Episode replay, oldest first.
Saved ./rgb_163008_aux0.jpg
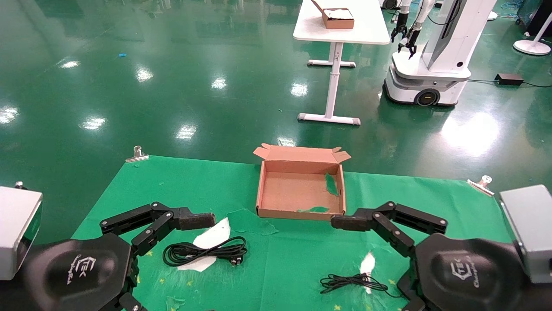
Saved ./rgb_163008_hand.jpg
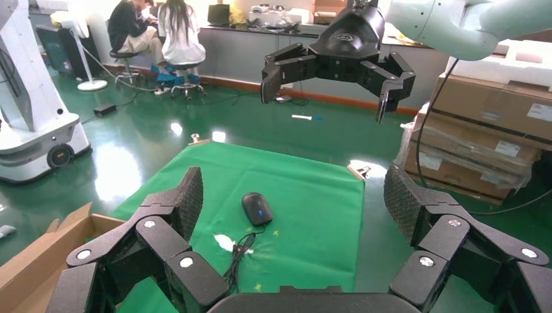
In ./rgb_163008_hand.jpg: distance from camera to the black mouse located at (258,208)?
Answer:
Close to 26.4 inches.
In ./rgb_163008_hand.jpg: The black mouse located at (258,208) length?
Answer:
My estimate is 3.3 inches.
